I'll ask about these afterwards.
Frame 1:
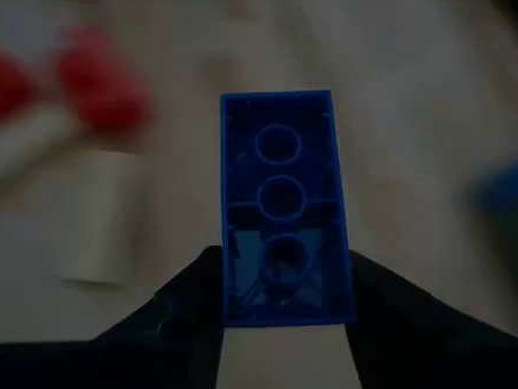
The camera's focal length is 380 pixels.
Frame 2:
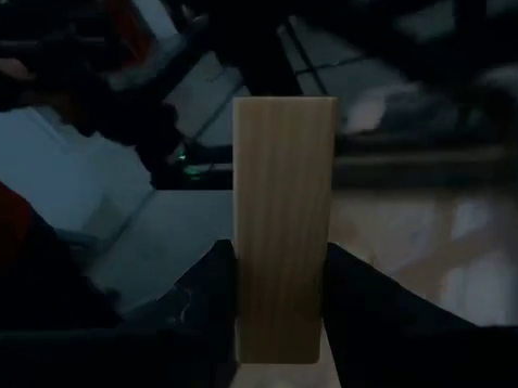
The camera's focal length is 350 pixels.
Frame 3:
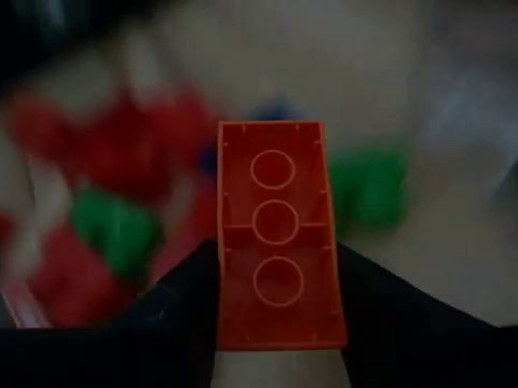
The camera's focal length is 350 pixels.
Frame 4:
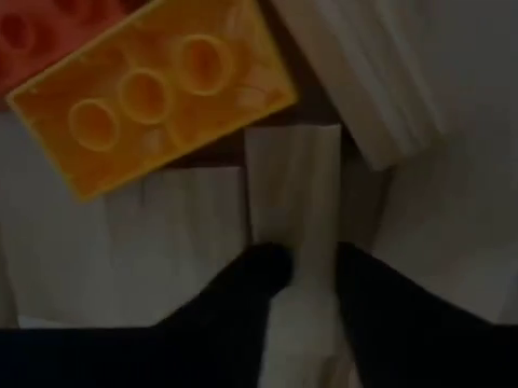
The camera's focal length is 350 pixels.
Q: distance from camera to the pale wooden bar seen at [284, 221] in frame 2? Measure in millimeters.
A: 90
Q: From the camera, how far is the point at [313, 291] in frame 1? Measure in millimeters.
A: 87
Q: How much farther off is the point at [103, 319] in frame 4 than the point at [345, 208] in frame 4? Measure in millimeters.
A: 32
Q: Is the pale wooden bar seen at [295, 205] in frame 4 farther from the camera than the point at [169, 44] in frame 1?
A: No.
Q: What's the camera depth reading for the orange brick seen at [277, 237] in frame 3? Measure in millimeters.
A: 96
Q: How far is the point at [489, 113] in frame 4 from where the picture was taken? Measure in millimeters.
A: 83
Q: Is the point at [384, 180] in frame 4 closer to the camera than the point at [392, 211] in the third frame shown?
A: Yes.
